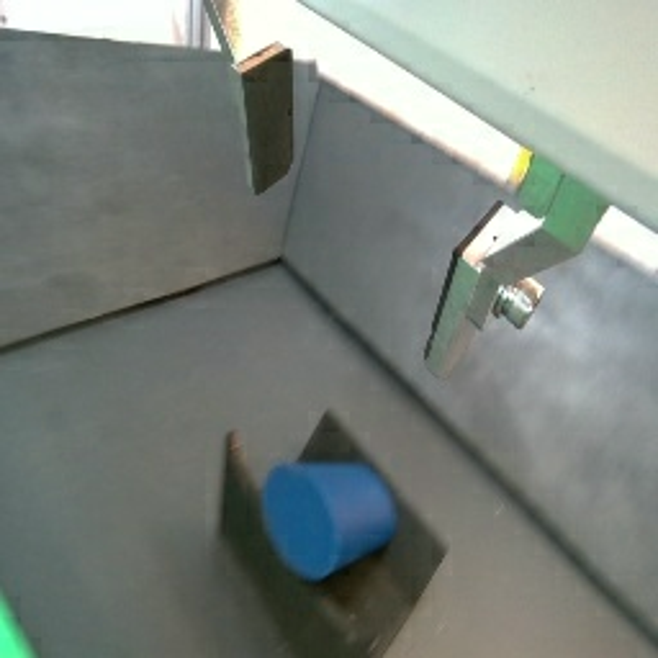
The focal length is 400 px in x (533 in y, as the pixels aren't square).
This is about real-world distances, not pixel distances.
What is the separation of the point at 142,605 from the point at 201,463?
3.47 inches

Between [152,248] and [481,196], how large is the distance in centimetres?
36.3

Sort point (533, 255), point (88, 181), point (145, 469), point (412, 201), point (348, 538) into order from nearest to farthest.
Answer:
point (533, 255), point (348, 538), point (145, 469), point (88, 181), point (412, 201)

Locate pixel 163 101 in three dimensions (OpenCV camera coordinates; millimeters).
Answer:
(-174, -190, 439)

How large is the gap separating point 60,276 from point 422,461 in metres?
0.357

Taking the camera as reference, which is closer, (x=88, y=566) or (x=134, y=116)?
(x=88, y=566)

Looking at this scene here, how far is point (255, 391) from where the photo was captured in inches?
14.96

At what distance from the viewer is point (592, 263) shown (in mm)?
393

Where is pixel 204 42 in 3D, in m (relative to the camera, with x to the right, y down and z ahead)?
(-0.264, -0.490, 0.901)

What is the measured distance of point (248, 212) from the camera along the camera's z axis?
0.499 m

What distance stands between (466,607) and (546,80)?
300 mm

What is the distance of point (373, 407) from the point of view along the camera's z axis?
40.4cm

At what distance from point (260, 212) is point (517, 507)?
1.236ft

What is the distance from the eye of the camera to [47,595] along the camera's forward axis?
237 millimetres

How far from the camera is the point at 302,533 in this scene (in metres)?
0.212

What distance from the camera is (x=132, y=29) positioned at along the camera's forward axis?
0.866 meters

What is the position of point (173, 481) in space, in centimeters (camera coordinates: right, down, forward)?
(-11.1, 8.5, 30.2)

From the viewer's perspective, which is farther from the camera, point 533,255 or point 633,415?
point 633,415

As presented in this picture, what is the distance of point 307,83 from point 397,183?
0.191 meters

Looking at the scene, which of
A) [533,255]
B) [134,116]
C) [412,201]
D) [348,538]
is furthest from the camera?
[412,201]

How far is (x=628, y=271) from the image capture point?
15.01 inches

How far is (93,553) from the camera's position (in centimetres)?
25.7

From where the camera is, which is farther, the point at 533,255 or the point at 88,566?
the point at 88,566
